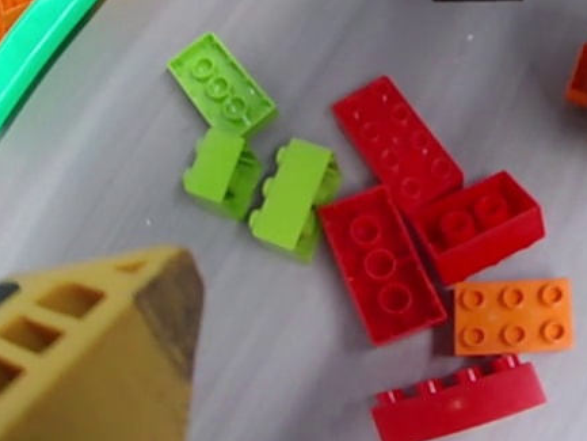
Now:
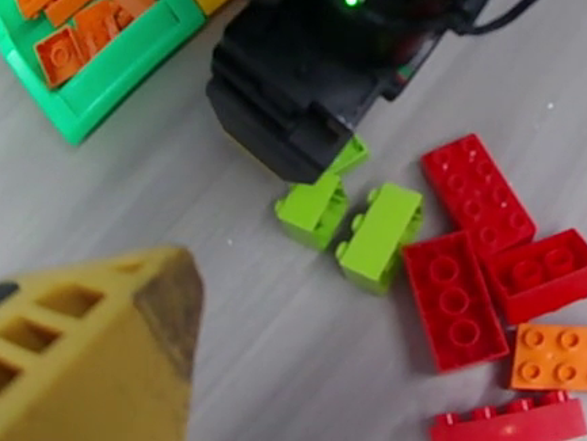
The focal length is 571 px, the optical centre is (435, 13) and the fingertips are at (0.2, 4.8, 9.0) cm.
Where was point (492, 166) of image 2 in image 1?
[408, 109]
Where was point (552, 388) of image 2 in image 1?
[500, 353]
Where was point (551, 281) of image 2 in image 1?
[484, 232]
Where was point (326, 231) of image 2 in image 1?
[240, 200]
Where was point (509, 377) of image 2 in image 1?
[451, 344]
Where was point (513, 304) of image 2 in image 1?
[444, 262]
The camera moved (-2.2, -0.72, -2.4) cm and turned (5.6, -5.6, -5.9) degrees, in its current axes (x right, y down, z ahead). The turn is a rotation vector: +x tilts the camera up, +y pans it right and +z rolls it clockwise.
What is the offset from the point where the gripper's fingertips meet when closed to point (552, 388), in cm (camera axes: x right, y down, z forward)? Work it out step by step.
Same point in image 1: (500, 353)
Lens distortion: too large to triangulate
Depth by eye ≈ 20.1 cm
Right of the camera ≈ 5.1 cm
Down from the camera ≈ 16.3 cm
Offset = (right, down, depth) - fingertips = (5.1, 16.3, 20.1) - (0.2, 4.8, 9.0) = (4.9, 11.5, 11.1) cm
Between the fingers? no
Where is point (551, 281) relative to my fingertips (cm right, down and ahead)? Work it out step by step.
Same point in image 1: (484, 232)
Lens distortion: too large to triangulate
Depth by eye ≈ 22.2 cm
Right of the camera ≈ 5.0 cm
Down from the camera ≈ 11.6 cm
Offset = (right, down, depth) - fingertips = (5.0, 11.6, 22.2) - (0.2, 4.8, 9.0) = (4.8, 6.8, 13.2) cm
Between the fingers? no
